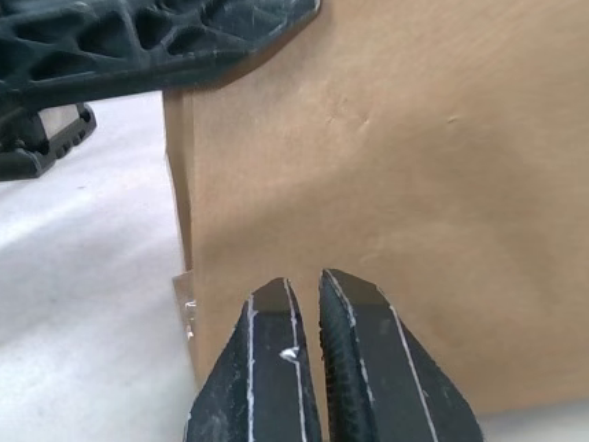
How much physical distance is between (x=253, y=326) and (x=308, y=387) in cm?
1.3

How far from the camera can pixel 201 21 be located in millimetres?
117

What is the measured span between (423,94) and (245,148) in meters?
0.04

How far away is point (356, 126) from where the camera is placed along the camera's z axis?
11.8 centimetres

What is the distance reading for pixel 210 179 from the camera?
0.403ft

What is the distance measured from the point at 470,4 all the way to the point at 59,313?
17.1 centimetres

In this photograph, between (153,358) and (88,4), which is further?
(153,358)

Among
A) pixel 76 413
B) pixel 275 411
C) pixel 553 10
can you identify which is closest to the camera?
pixel 275 411

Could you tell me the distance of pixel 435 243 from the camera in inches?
4.67

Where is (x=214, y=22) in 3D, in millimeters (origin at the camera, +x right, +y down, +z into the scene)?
(-18, -43, 118)

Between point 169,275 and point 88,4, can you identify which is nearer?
point 88,4

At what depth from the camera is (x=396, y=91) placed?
4.60 inches

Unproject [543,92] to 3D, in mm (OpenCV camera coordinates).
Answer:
(50, -26, 113)

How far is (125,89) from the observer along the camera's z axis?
123mm

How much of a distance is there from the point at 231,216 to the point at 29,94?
2.22 inches

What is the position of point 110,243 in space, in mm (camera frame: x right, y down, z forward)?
(-80, 10, 228)

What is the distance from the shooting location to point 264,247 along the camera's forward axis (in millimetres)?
122

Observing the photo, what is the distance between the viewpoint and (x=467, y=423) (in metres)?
0.07

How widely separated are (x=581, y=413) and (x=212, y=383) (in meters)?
0.11

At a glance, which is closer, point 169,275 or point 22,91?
point 22,91

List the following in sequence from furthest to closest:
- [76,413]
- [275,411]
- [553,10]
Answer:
[76,413] > [553,10] > [275,411]

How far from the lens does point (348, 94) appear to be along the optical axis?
119 millimetres
